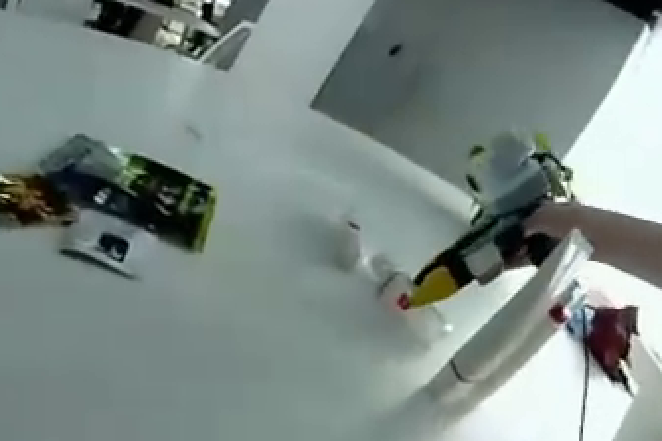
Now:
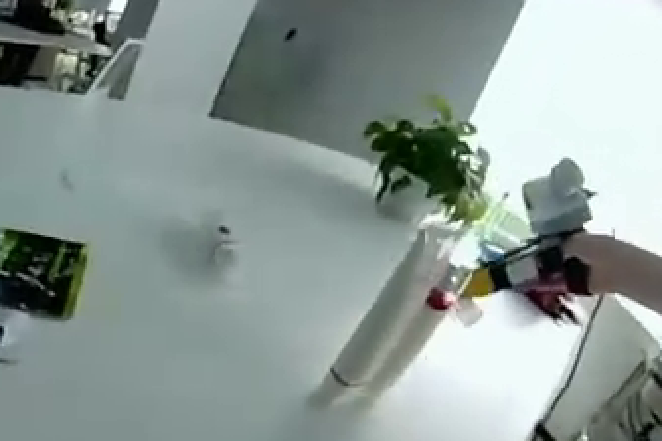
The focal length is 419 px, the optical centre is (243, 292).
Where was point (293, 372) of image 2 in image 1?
[407, 358]
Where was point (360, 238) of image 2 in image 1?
hidden
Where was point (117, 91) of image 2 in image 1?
[224, 67]
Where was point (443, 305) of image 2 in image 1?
[562, 317]
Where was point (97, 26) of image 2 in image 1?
[205, 7]
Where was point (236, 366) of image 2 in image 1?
[358, 339]
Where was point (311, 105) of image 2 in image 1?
[410, 123]
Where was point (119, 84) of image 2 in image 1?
[222, 65]
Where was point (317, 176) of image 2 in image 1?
[417, 188]
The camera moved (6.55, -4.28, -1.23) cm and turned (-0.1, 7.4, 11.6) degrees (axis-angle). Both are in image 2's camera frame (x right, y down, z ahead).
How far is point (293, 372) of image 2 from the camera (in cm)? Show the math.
Match in image 1: (407, 358)
Lens distortion: too large to triangulate
Depth ≈ 39.3 cm
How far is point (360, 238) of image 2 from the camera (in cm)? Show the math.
Match in image 1: hidden, so can't triangulate
Depth ≈ 80.0 cm
